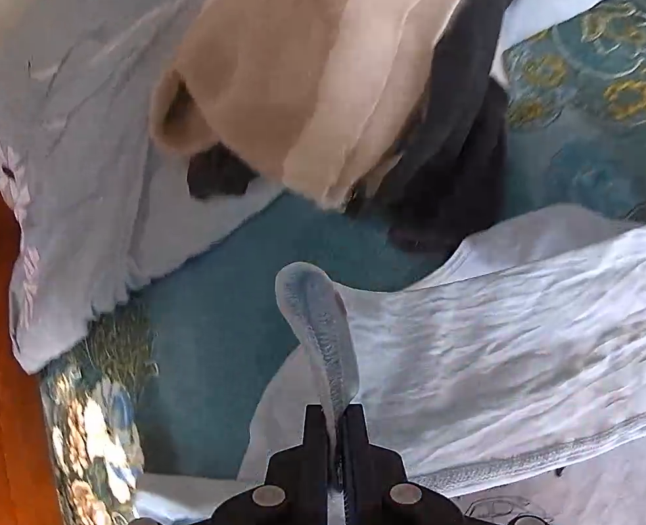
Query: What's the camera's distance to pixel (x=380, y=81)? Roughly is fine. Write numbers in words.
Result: Twenty-seven centimetres
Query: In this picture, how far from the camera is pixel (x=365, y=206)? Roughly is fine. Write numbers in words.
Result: Thirty-three centimetres
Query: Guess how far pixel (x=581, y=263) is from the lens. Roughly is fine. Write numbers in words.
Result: Twenty-three centimetres
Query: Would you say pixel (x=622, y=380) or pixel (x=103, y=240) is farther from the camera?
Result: Pixel (x=103, y=240)
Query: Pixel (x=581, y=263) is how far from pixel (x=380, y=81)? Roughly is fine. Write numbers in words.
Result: Nineteen centimetres
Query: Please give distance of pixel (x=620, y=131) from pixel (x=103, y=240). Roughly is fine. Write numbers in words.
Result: Fifty-seven centimetres
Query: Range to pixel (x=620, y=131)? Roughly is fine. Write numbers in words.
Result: Twenty-four centimetres
